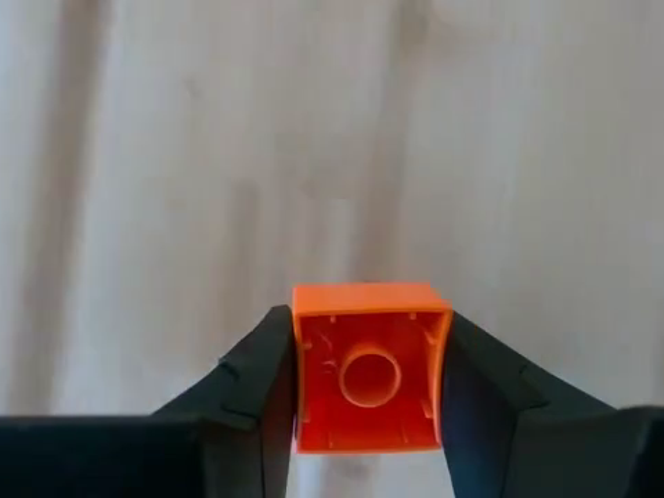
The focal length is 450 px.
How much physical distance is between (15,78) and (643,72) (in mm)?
196

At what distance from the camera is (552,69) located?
136mm

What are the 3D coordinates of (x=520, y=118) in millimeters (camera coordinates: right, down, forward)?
(57, -40, 136)

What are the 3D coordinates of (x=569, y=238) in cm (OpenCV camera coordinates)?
(7.2, -0.3, 13.6)

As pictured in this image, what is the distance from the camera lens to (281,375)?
3.04 inches

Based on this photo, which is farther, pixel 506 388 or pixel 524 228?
pixel 524 228

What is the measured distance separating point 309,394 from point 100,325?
89 mm

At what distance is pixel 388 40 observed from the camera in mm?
138

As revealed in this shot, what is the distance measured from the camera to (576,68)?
0.136 m

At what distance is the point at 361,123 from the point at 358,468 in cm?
10.8

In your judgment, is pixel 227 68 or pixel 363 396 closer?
pixel 363 396

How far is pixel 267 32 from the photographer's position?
13.9 centimetres

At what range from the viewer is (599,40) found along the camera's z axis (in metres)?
0.135

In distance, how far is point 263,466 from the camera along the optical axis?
6.6 centimetres

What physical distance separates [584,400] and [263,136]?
0.363 ft

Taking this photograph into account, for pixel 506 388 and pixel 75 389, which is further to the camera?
pixel 75 389

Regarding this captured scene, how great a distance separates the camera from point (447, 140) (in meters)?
0.137

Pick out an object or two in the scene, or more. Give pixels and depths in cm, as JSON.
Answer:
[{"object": "red-orange block", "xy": [368, 388], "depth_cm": 8.9}]
